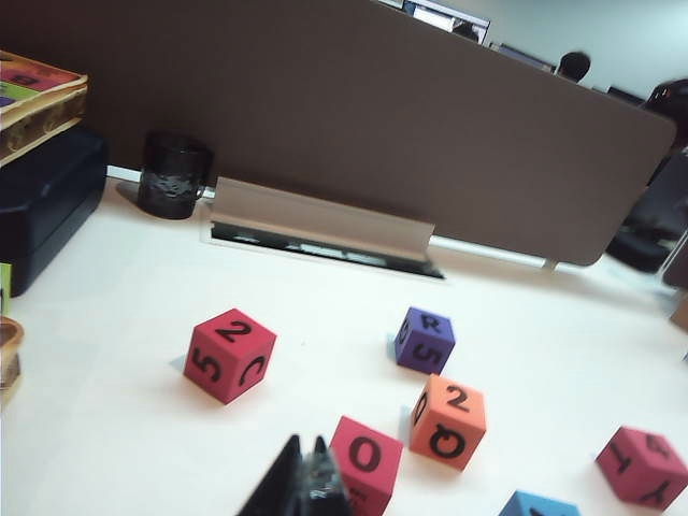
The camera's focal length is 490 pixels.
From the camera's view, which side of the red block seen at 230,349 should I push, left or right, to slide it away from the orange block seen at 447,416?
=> right
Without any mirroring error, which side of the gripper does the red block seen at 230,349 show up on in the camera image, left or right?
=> left
